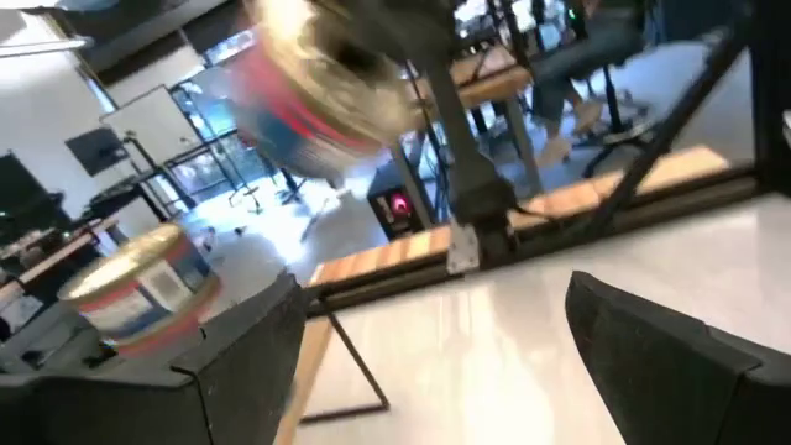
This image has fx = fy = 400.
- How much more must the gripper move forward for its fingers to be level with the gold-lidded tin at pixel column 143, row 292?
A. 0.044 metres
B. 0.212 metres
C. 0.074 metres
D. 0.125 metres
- D. 0.125 metres
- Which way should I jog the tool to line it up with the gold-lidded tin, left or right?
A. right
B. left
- B. left
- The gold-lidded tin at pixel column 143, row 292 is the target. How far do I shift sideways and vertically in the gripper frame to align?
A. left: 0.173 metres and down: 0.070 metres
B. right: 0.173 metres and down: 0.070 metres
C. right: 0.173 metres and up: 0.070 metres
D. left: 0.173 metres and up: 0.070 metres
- A. left: 0.173 metres and down: 0.070 metres
